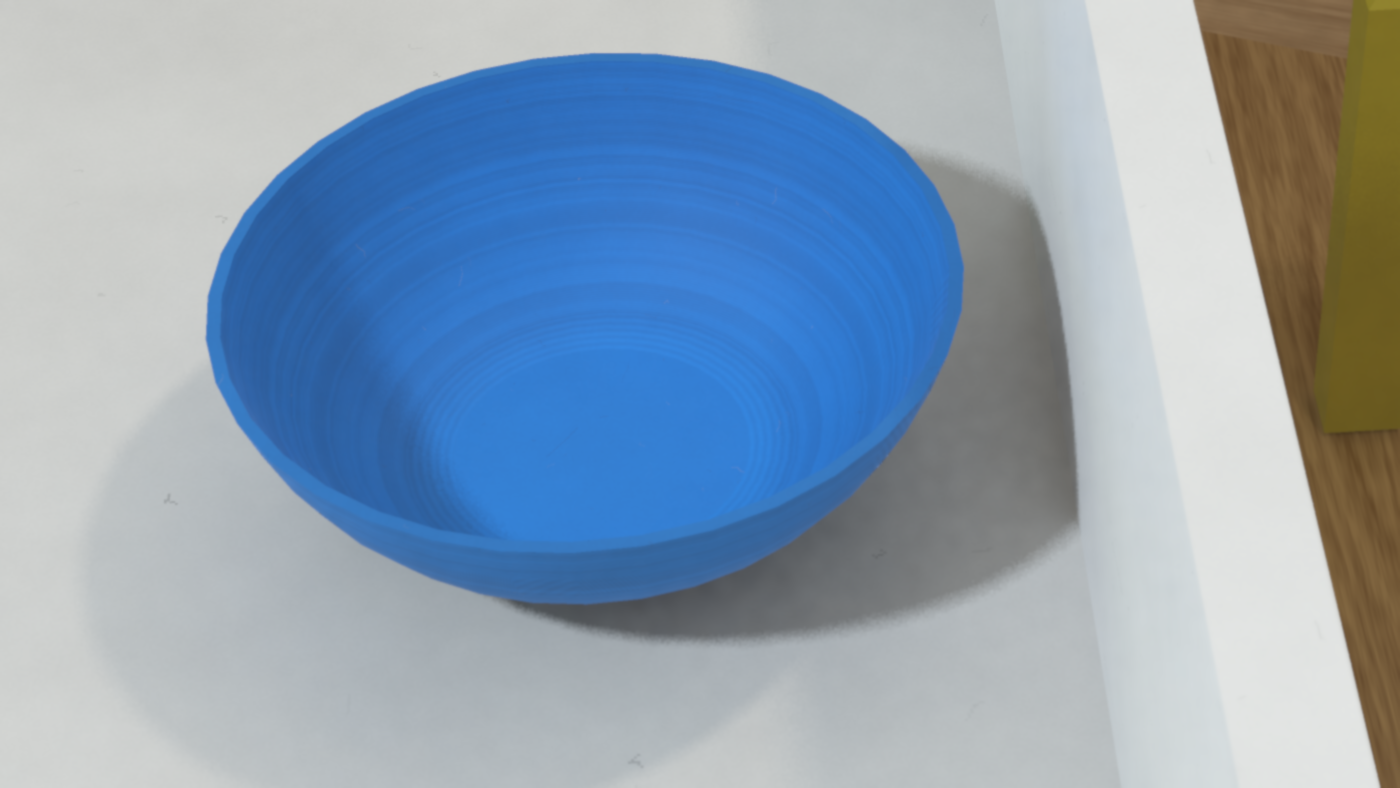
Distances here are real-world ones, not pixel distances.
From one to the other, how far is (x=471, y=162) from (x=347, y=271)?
3.9 centimetres

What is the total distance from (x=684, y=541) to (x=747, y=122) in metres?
0.139

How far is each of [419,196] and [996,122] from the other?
0.149 metres

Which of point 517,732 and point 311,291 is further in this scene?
point 311,291

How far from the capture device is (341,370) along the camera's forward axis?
69.9 centimetres

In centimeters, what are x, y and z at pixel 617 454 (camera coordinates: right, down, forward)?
(-1.8, 1.3, 69.6)

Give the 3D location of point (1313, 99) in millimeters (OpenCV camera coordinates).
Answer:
(428, -205, 2247)

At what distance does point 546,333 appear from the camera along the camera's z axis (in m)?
0.725

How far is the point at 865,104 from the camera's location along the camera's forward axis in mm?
788

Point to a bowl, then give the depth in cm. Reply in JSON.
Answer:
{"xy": [586, 321], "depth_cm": 72.7}

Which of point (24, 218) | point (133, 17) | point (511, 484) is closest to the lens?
point (511, 484)

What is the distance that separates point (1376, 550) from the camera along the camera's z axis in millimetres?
1926

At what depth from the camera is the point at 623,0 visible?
2.707 feet

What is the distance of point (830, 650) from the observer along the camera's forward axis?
2.154 ft

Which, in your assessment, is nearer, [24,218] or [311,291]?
[311,291]

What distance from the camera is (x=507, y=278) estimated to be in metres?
0.727

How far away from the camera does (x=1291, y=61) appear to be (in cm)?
228.0

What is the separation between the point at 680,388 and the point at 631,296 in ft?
0.096
